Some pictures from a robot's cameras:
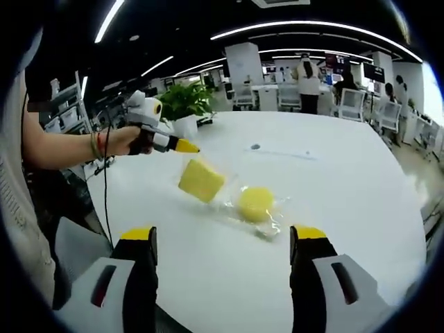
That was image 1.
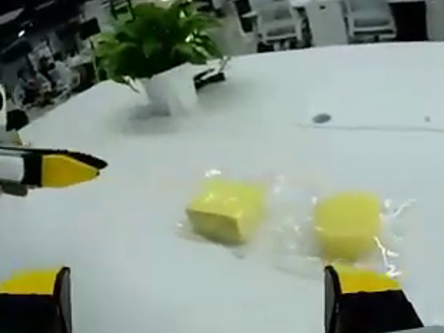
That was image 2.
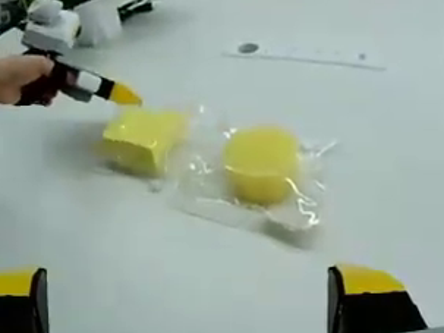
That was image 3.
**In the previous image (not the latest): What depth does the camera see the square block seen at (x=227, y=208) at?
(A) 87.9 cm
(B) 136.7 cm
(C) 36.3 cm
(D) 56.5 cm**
C

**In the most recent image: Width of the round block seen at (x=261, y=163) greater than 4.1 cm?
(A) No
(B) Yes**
B

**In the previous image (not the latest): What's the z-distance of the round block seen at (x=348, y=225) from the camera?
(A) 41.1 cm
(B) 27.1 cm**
B

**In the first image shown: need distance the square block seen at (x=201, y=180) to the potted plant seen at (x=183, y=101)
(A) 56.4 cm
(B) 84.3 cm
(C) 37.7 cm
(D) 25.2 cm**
A

